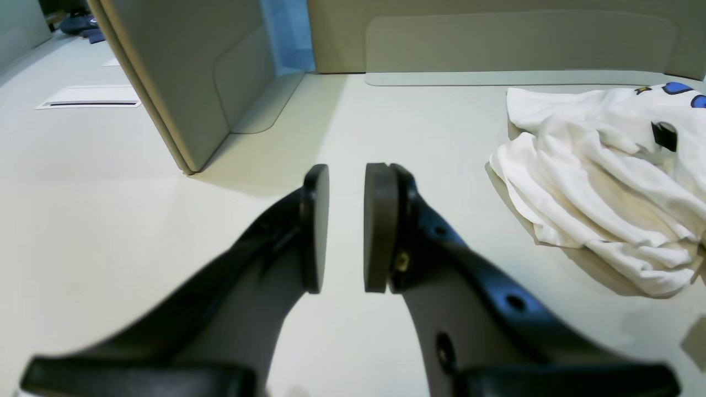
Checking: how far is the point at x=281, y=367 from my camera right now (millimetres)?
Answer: 221
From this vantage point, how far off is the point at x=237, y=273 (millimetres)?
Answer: 67
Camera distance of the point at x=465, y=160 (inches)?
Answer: 15.4
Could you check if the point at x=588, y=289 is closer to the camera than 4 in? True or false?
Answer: False.
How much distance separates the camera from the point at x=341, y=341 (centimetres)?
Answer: 23.3
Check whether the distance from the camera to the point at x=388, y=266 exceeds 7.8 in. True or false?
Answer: False.
